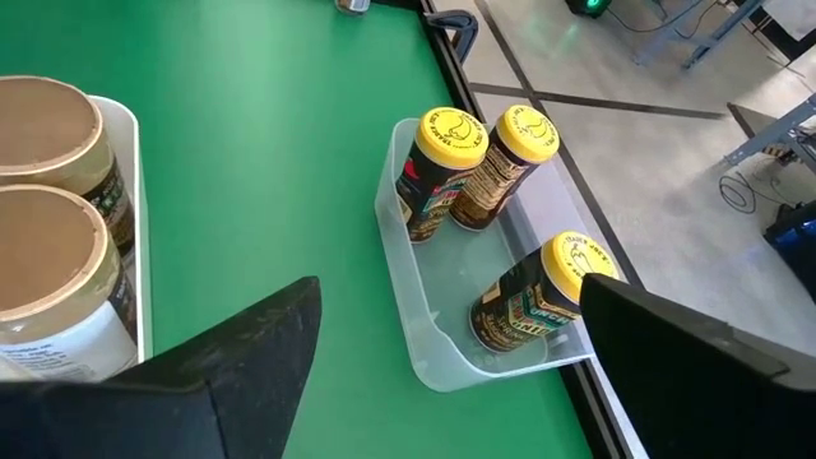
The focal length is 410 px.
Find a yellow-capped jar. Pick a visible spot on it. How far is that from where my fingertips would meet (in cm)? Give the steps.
Where the fingertips would meet: pixel (446, 296), depth ≈ 10.9 cm
Yellow-capped jar: pixel (449, 147), depth ≈ 27.1 cm
Forward = object depth - fingertip depth = 27.1 - 10.9 = 16.2 cm
Right of the fingertips ≈ 1.8 cm
Down from the fingertips ≈ -7.0 cm
Total distance = √(forward² + right² + down²) = √(16.2² + 1.8² + (-7.0)²) = 17.7 cm
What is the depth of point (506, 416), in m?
0.304
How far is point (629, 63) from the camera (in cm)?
279.6
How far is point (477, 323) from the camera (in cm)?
32.2
